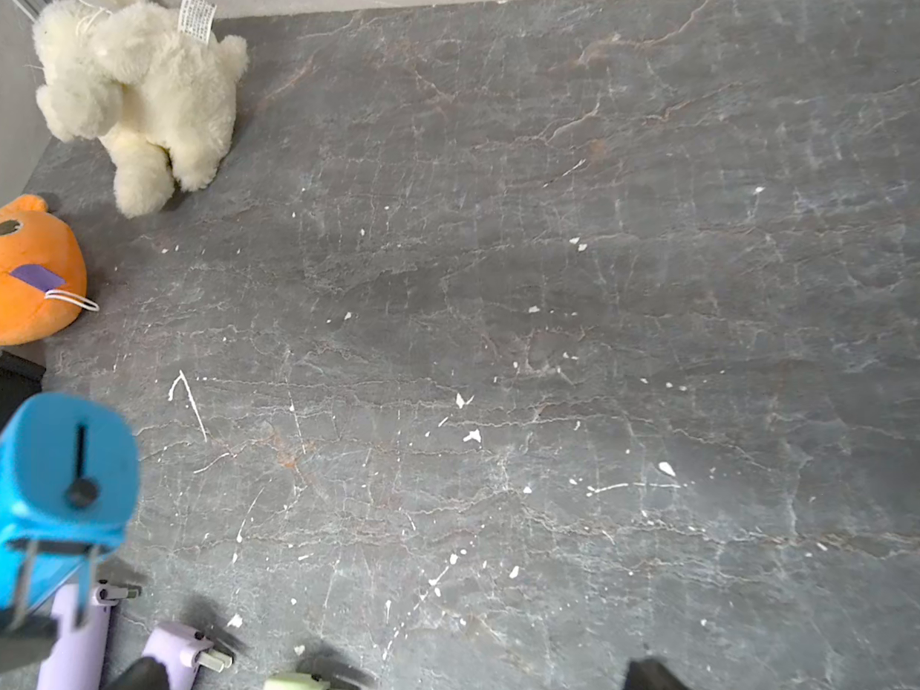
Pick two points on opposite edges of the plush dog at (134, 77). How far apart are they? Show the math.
Physical size ≈ 20.3 cm
Opposite edges: (60, 0), (218, 163)
Apparent size = √((218 − 60)² + (163 − 0)²) = 227 px
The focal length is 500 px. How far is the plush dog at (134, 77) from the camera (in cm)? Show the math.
Depth = focal length × physical size / apparent size = 500 × 20.3 / 227 = 44.7 cm
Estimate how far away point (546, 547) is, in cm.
28.5
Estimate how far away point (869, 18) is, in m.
0.317
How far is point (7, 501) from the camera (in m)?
0.111
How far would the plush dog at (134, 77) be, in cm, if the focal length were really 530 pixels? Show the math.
Depth = focal length × physical size / apparent size = 530 × 20.3 / 227 = 47.4 cm
